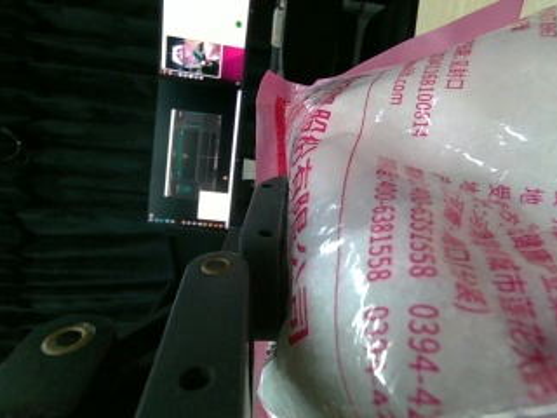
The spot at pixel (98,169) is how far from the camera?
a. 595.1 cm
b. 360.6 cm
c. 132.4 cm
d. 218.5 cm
d.
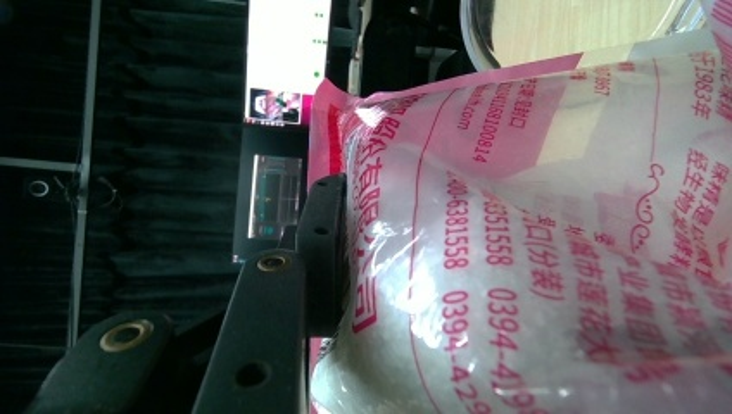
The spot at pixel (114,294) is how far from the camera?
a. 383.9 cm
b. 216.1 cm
b.
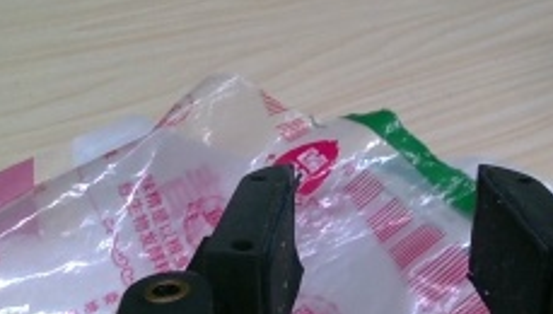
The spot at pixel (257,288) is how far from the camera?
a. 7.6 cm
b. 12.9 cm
a.
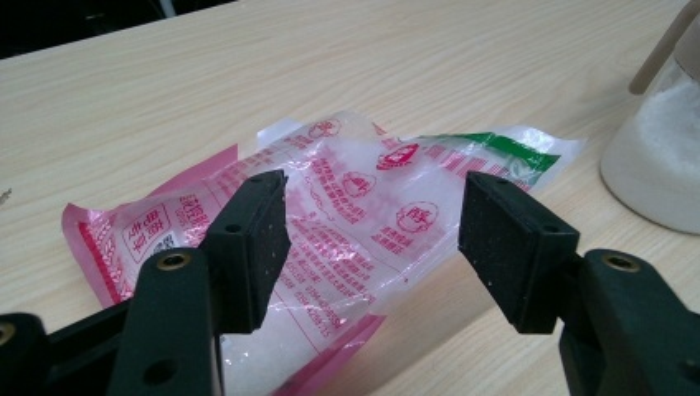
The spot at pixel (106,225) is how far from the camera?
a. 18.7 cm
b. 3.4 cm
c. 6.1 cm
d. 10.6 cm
a.
